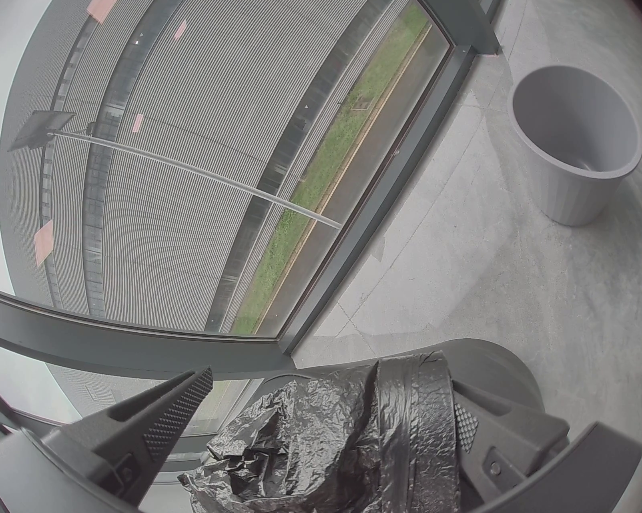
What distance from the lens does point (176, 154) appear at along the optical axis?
0.379 m

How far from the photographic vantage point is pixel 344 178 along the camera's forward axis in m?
0.610

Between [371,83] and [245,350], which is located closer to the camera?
[371,83]

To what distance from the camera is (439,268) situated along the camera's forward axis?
48.8 centimetres

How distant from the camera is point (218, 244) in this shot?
0.536 m

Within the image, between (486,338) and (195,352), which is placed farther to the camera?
(195,352)

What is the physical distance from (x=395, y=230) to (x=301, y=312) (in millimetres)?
456

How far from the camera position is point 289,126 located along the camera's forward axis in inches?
18.25

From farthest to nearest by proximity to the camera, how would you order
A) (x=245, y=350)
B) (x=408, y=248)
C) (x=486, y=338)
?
(x=245, y=350)
(x=408, y=248)
(x=486, y=338)

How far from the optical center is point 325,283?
2.390ft

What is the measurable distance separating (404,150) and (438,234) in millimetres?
286

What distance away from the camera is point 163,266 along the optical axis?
0.486 m

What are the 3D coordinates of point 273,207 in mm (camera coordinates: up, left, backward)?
(137, 129, -558)

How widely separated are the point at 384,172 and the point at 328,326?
55.7cm

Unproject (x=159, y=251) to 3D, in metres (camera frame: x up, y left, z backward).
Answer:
(0.019, 0.429, -0.462)

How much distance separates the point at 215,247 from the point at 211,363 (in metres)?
0.406

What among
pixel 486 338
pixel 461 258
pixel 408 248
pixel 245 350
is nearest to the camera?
pixel 486 338

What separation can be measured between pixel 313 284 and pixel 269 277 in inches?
6.99

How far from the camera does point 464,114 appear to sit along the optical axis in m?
0.491

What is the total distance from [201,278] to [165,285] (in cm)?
11.5

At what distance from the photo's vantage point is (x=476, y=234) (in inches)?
17.08

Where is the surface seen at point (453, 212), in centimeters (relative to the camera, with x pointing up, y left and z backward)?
(11.7, -34.5, -48.7)
